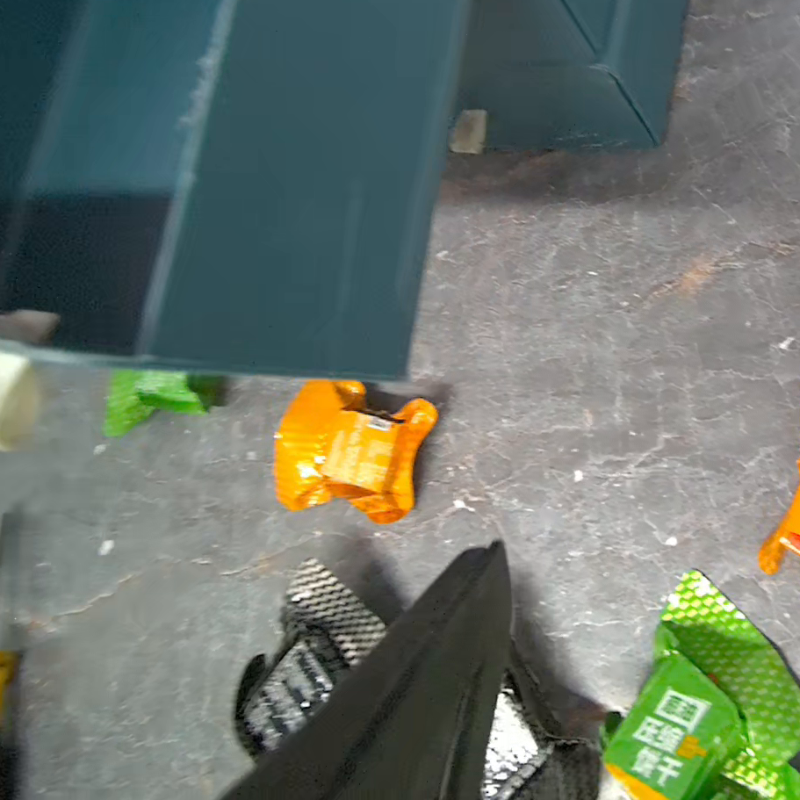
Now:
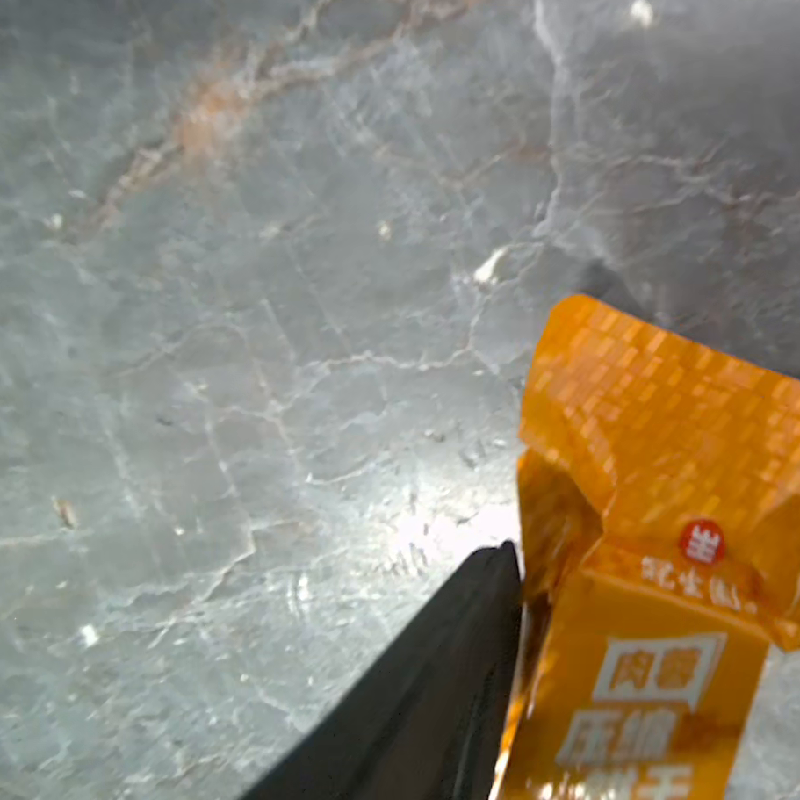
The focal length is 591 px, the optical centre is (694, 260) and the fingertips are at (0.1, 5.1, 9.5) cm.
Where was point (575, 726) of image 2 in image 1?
out of view
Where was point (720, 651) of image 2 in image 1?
out of view
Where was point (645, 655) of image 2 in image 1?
out of view
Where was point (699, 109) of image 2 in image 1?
out of view
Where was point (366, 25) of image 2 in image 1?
[757, 254]
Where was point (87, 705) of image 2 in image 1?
[565, 510]
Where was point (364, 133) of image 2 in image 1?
[748, 289]
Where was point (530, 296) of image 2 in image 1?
out of view
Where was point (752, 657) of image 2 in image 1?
out of view
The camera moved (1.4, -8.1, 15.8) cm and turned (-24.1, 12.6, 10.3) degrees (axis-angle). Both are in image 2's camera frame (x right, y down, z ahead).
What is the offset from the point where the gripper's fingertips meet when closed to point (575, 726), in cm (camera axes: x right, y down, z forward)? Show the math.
Match in image 1: out of view, so can't triangulate
Depth ~ 8.1 cm
Right of the camera ~ -1.6 cm
Down from the camera ~ 6.0 cm
From the fingertips = (right, down, depth) - fingertips = (-1.6, 6.0, 8.1) - (0.1, 5.1, 9.5) = (-1.7, 0.9, -1.4) cm
Between the fingers? yes
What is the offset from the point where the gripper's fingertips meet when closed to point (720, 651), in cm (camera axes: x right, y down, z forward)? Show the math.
Match in image 1: out of view, so can't triangulate
Depth ~ 8.4 cm
Right of the camera ~ 0.4 cm
Down from the camera ~ 5.2 cm
From the fingertips = (right, down, depth) - fingertips = (0.4, 5.2, 8.4) - (0.1, 5.1, 9.5) = (0.3, 0.1, -1.1) cm
Between the fingers? yes
